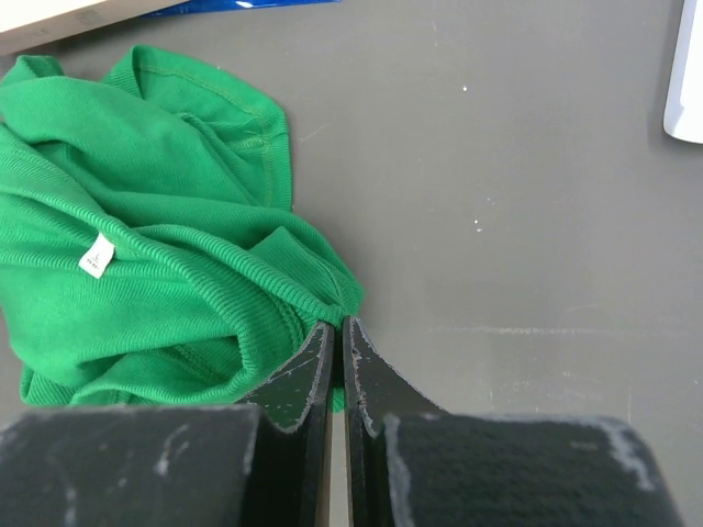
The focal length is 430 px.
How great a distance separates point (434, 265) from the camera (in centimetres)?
24.8

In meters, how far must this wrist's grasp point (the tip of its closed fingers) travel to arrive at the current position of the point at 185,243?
0.068

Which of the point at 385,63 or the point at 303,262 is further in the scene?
the point at 385,63

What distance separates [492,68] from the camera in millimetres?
262

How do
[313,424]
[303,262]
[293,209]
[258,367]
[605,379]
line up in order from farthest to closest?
[293,209] → [605,379] → [303,262] → [258,367] → [313,424]

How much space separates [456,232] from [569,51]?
0.431 ft

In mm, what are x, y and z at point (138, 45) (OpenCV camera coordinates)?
(-144, -150, 288)

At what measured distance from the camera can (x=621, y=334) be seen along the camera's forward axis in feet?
0.742

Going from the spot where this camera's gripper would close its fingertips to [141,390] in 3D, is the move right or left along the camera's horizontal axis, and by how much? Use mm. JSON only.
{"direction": "left", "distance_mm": 77}

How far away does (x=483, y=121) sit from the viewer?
258 mm

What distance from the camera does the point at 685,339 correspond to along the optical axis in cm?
22.1

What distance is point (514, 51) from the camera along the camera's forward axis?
26.2 centimetres

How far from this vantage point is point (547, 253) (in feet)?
0.785

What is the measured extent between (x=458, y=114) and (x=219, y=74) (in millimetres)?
160

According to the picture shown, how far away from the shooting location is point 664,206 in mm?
234

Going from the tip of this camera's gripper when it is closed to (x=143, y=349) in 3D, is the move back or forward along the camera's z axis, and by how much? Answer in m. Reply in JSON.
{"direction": "forward", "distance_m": 0.021}

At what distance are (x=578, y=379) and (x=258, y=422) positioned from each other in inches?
9.22

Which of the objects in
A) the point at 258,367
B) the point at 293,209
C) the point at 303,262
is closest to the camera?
the point at 258,367

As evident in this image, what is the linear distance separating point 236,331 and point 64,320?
0.077 m

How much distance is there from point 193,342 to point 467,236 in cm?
15.7

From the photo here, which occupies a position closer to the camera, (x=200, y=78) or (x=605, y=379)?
(x=605, y=379)

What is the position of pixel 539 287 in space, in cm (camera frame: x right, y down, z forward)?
(10.4, 1.1, 23.7)

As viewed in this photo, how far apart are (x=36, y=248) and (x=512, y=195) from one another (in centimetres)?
23.5

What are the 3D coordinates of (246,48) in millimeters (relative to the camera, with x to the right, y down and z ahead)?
(-71, -149, 291)

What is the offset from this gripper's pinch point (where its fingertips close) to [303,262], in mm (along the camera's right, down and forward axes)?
(-17, -22, 38)

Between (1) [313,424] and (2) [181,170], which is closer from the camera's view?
(1) [313,424]

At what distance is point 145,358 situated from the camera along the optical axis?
0.565 feet
